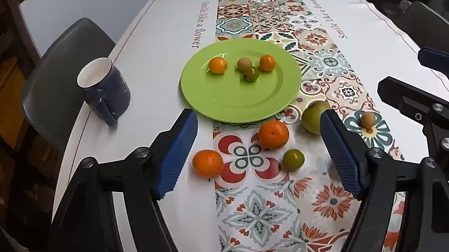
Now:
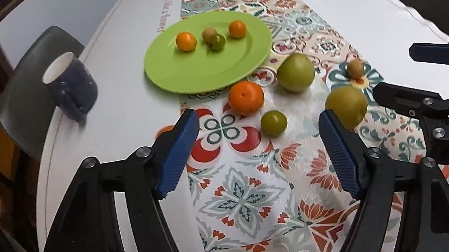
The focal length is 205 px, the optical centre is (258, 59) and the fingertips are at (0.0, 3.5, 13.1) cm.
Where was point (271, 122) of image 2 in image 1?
[291, 158]
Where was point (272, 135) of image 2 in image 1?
[290, 169]
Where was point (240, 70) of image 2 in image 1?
[270, 106]
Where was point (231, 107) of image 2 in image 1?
[258, 138]
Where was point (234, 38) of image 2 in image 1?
[264, 72]
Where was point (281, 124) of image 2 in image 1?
[299, 161]
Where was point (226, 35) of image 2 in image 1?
[257, 67]
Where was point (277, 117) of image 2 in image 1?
[297, 154]
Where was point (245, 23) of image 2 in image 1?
[275, 59]
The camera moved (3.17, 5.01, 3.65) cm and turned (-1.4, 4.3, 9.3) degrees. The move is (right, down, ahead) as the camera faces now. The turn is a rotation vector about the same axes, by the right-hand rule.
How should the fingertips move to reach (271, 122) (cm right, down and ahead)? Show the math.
Match in image 1: (291, 158)
Lens distortion: too large to triangulate
Depth: about 21.1 cm
Right of the camera: about 1.4 cm
Down from the camera: about 6.7 cm
Offset = (right, down, depth) - fingertips = (1.4, 6.7, 21.1) - (0.0, 3.5, 13.1) = (1.4, 3.2, 8.0) cm
Between the fingers? no
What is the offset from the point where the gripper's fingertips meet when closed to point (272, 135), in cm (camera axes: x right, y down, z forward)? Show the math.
Match in image 1: (290, 169)
Lens distortion: too large to triangulate
Depth: about 21.2 cm
Right of the camera: about 1.5 cm
Down from the camera: about 8.3 cm
Offset = (right, down, depth) - fingertips = (1.5, 8.3, 21.2) - (0.0, 3.5, 13.1) = (1.5, 4.8, 8.1) cm
Between the fingers? no
